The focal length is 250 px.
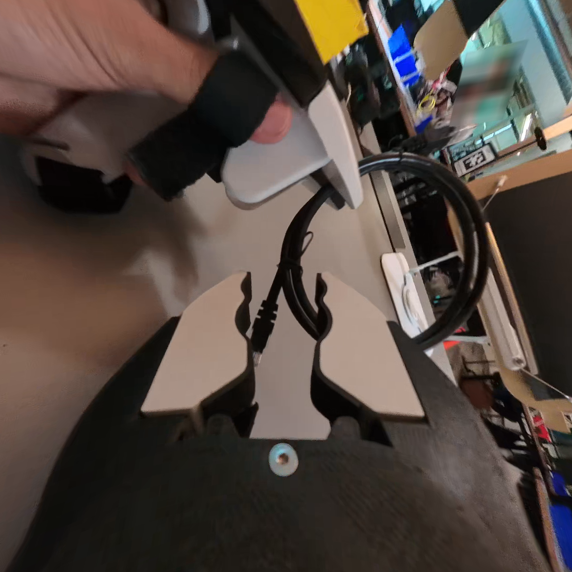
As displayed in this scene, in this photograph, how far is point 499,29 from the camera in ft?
16.139

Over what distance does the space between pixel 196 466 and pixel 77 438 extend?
0.031 m

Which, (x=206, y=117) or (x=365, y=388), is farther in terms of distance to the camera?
(x=206, y=117)

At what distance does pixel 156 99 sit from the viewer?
0.341 ft

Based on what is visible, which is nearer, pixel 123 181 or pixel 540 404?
pixel 123 181

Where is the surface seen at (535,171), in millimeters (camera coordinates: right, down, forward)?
(347, -159, 350)

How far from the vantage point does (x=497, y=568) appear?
0.038 metres

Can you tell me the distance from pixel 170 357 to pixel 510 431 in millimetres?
5327

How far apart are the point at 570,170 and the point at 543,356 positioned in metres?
0.251

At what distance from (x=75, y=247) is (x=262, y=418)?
15.8cm

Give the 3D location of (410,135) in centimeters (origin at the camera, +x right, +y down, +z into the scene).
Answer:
(78.3, -94.4, 157.8)

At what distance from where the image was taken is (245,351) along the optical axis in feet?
0.262

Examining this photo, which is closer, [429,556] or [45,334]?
[429,556]

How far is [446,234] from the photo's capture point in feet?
5.954

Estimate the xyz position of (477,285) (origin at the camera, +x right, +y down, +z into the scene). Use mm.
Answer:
(102, 0, 133)

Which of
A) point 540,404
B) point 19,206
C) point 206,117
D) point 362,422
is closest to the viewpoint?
point 362,422

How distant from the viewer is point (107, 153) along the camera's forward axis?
4.25 inches

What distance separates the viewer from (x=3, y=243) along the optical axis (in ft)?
0.355

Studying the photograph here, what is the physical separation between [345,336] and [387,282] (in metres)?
0.405

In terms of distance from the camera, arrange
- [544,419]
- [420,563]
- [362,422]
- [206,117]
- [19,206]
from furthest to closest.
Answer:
1. [544,419]
2. [19,206]
3. [206,117]
4. [362,422]
5. [420,563]

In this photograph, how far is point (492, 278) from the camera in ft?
1.138

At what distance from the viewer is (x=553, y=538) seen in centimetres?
144.3

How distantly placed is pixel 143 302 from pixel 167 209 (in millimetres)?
68
